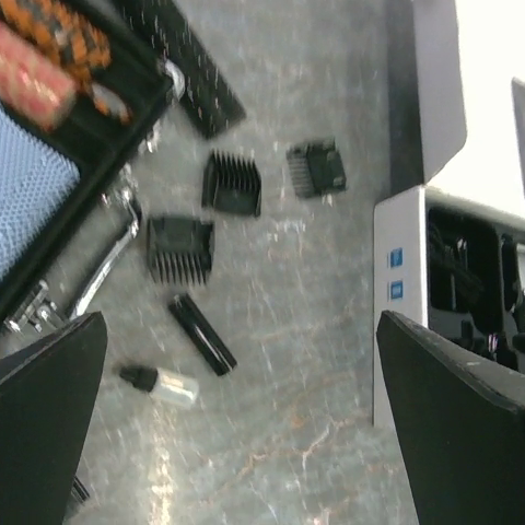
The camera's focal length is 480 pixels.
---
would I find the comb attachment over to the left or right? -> left
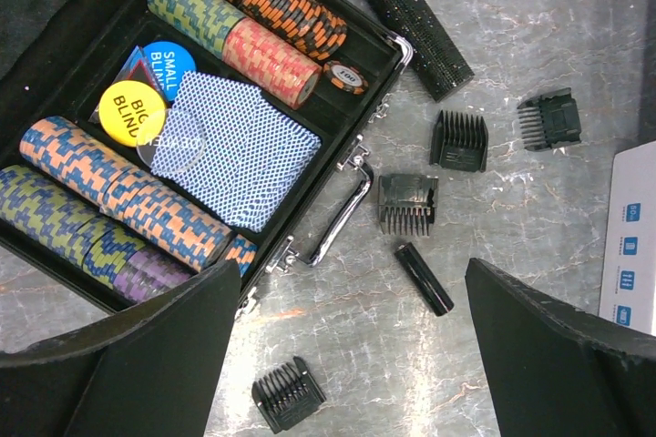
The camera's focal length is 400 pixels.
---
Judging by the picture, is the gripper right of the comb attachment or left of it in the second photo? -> left
